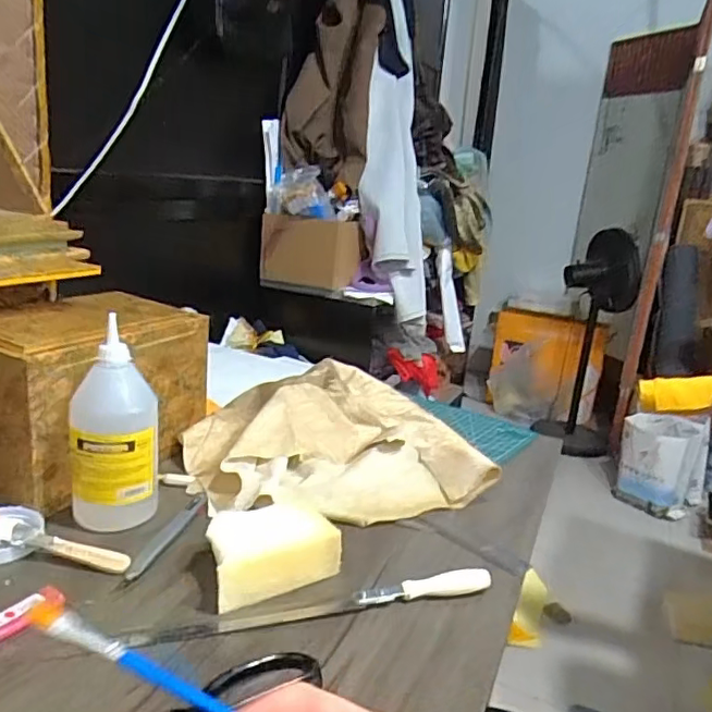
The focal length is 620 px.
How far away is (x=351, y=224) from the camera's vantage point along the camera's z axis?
1.46 m

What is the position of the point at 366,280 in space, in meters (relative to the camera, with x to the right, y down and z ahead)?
(0.024, -0.179, 1.479)

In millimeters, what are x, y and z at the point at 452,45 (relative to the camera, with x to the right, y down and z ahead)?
(392, -1266, 2543)

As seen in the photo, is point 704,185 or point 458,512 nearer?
point 458,512

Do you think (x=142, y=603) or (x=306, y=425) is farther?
(x=306, y=425)

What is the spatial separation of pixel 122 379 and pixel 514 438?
54.4cm

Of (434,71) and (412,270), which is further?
(434,71)

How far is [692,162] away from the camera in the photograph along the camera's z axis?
8.025ft

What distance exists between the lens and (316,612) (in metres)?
0.50

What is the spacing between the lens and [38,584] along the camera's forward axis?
0.50 meters

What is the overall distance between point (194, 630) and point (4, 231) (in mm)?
431

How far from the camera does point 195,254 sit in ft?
4.36

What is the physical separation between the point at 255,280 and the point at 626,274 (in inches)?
67.50

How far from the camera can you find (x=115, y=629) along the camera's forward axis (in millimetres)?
471

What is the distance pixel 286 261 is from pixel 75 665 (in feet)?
3.77

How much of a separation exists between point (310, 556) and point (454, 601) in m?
0.13

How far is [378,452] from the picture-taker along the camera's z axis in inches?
29.92

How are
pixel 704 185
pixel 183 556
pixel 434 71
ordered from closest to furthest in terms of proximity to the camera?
1. pixel 183 556
2. pixel 434 71
3. pixel 704 185

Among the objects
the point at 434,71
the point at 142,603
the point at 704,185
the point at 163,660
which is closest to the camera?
the point at 163,660

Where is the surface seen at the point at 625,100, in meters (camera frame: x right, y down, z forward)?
(1.082, -1.025, 2.507)

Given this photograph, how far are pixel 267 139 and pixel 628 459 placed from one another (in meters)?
1.59

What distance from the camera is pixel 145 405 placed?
1.886ft

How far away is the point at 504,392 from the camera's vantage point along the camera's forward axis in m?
2.82
